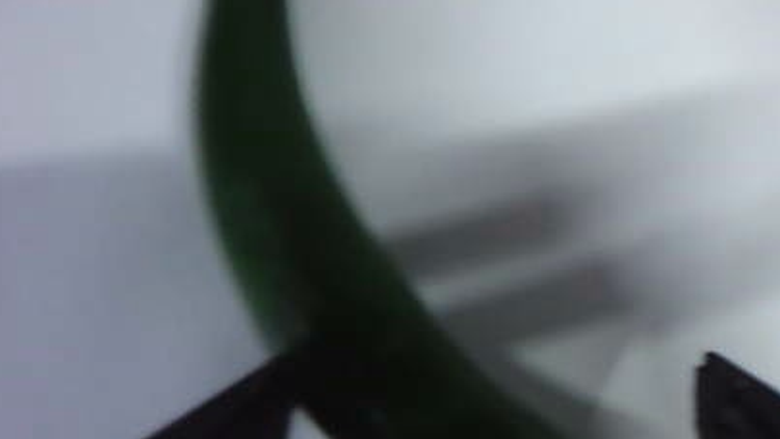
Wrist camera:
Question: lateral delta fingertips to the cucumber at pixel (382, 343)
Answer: Left by 0.6 inches

